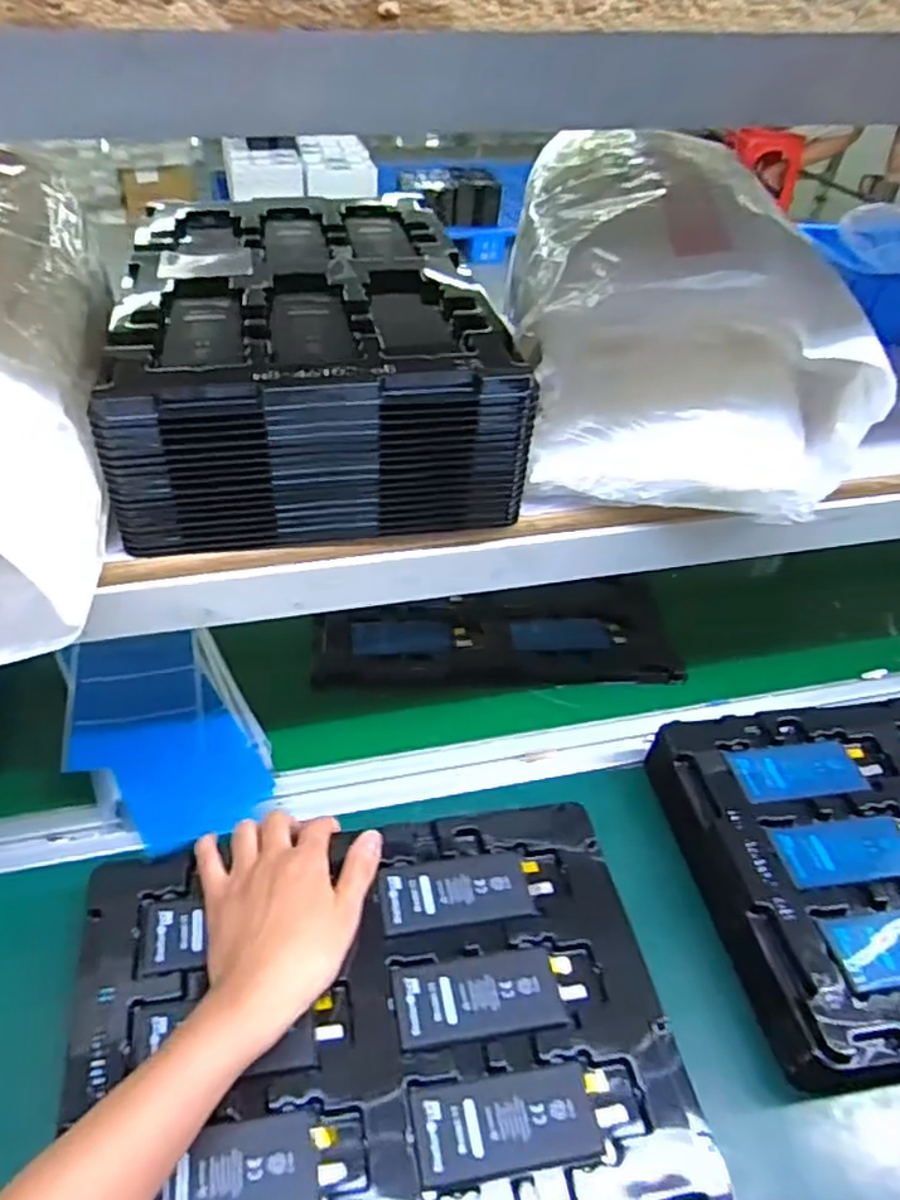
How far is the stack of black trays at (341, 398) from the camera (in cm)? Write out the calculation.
Endpoints: (93, 384), (538, 384)
True size ≈ 30.9 cm
Size in the image = 538 − 93 = 445 px
Focal length ≈ 750 px
Distance = focal length × true size / size in the image = 750 × 30.9 / 445 = 52.1 cm
